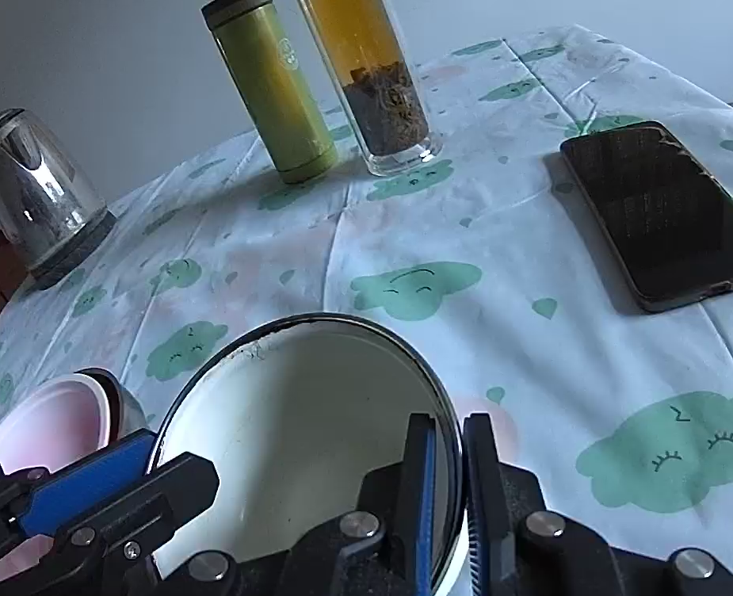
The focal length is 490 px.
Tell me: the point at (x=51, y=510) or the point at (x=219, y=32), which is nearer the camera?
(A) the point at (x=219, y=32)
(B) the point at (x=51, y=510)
B
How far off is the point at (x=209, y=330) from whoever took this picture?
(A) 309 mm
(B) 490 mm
A
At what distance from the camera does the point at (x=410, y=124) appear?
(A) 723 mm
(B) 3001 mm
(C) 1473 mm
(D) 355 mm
D
